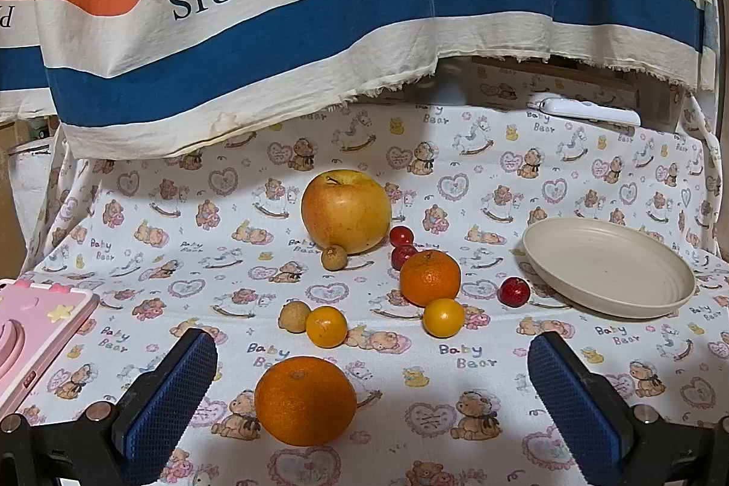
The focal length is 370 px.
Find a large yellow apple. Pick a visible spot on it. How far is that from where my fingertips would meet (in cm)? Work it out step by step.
Where the fingertips would meet: pixel (368, 321), depth ≈ 13.1 cm
Large yellow apple: pixel (346, 210), depth ≈ 33.3 cm
Ahead = object depth - fingertip depth = 33.3 - 13.1 = 20.2 cm
Right of the fingertips ≈ -2.0 cm
Down from the fingertips ≈ -4.8 cm
Total distance = √(ahead² + right² + down²) = √(20.2² + (-2.0)² + (-4.8)²) = 20.9 cm
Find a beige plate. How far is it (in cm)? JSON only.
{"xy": [613, 270], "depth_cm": 32.2}
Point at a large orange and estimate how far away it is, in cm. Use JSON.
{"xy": [306, 400], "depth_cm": 15.5}
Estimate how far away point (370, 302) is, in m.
0.298
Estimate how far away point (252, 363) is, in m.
0.224
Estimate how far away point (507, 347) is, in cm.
24.1
